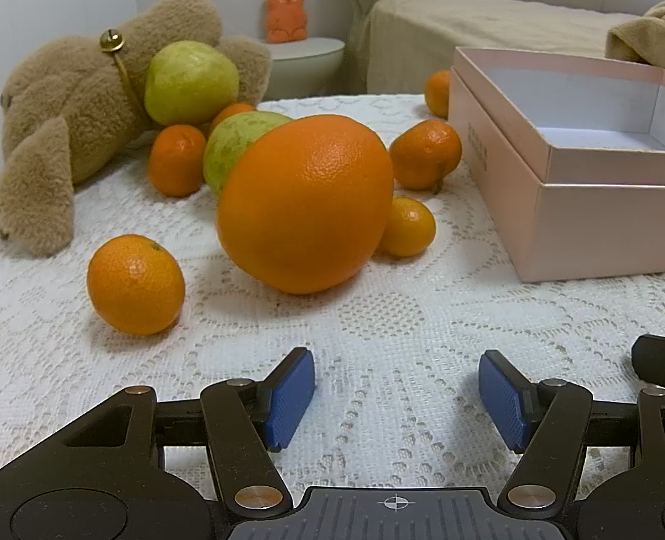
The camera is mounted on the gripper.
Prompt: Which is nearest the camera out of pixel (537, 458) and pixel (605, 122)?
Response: Pixel (537, 458) is in front.

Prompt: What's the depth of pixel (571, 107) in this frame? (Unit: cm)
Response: It's 32.0cm away.

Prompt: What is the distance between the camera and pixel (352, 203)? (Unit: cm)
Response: Pixel (352, 203) sits about 16.6cm away.

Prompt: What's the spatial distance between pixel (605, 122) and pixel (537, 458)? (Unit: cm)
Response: I'd say 35.4cm.

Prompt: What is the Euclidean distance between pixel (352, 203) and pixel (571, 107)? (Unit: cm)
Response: About 26.2cm, straight-line.

